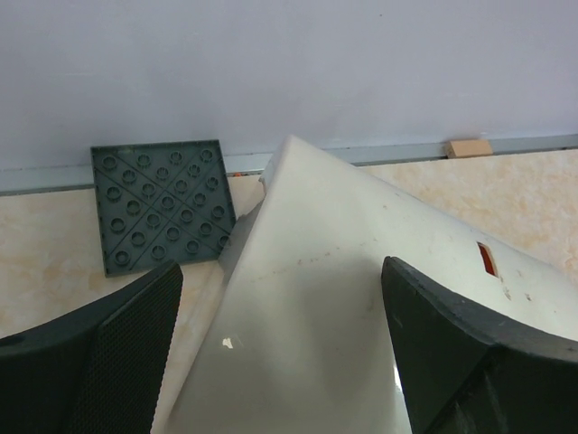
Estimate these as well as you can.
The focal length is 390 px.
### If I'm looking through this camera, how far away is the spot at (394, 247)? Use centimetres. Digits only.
16.0

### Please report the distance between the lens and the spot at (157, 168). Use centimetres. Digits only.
38.8

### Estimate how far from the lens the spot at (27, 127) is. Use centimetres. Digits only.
32.3

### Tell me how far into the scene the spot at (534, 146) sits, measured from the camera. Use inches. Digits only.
25.1

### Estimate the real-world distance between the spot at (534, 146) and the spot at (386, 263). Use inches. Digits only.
24.7

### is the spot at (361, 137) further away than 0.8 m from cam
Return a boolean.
false

